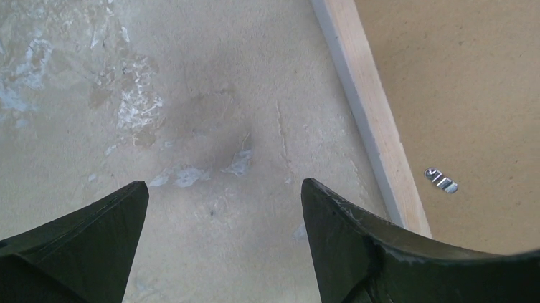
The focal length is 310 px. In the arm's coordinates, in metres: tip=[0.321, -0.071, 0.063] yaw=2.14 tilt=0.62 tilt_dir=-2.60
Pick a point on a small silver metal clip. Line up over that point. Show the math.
Small silver metal clip: pixel (445, 184)
Where the gripper would land: (226, 156)
Error right in the image ≈ 0.143 m
Error up in the image ≈ -0.018 m
Image right, in the arm's axes = (cos(yaw), sin(yaw)) = (cos(2.14), sin(2.14)) = (-0.539, 0.842)
Image up, in the arm's axes = (-sin(yaw), cos(yaw)) = (-0.842, -0.539)
Move = error right * image right + error up * image up = 0.143 * (-0.539, 0.842) + (-0.018) * (-0.842, -0.539) = (-0.062, 0.130) m
Target = tip + move = (0.321, -0.071) + (-0.062, 0.130) = (0.259, 0.059) m
Length of the move = sqrt((-0.062)^2 + 0.130^2) = 0.144 m
Lined up to begin with (within 0.02 m)? 0.144 >= 0.02, so no
